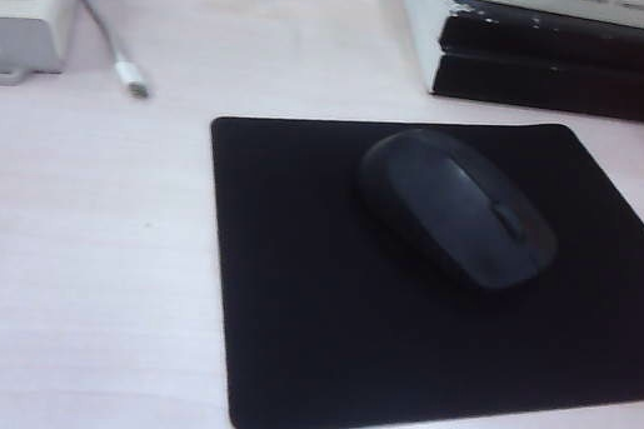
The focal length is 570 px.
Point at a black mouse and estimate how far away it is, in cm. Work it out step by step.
Location: (428, 184)
Edges: (377, 143), (537, 273)
Apparent span = √((537 − 377)² + (273 − 143)²) = 206 px
True span ≈ 9.3 cm
Distance from the camera = focal length × true span ÷ apparent span = 570 × 9.3 ÷ 206 = 25.7 cm
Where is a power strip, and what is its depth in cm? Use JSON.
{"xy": [3, 15], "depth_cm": 27.9}
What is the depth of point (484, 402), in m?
0.209
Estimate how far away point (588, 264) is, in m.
0.269
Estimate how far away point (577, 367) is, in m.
0.227
